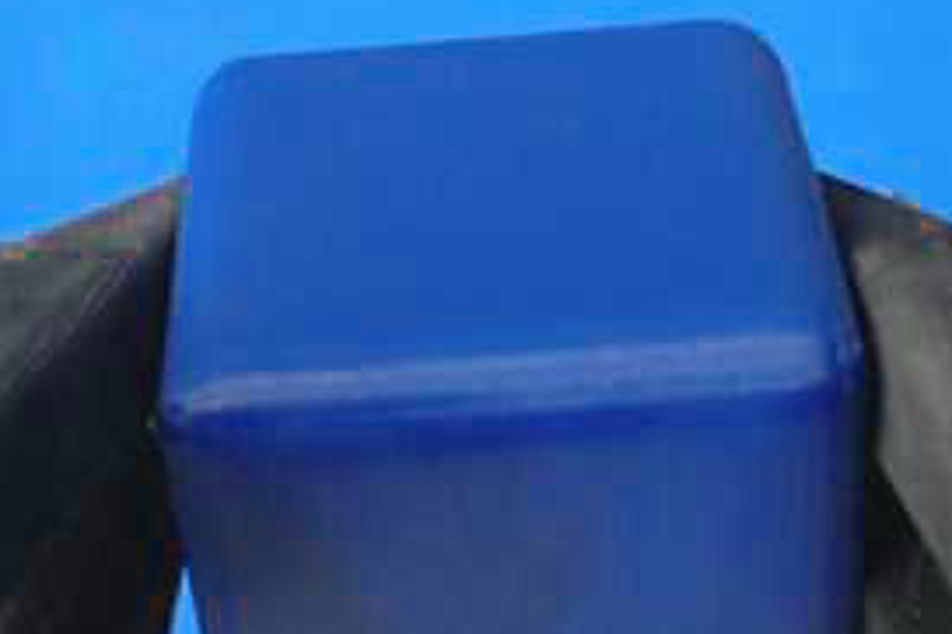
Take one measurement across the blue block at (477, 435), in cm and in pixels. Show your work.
Real span ≈ 3.5 cm
Edges: (171, 460), (858, 405)
Apparent span = √((858 − 171)² + (460 − 405)²) = 689 px
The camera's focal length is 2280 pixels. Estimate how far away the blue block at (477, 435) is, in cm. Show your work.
Depth = focal length × real span ÷ apparent span = 2280 × 3.5 ÷ 689 = 11.6 cm
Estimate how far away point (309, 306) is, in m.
0.118
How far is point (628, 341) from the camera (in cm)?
11.5
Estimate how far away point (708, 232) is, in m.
0.122
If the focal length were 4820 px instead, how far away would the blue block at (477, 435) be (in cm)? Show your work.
Depth = focal length × real span ÷ apparent span = 4820 × 3.5 ÷ 689 = 24.5 cm
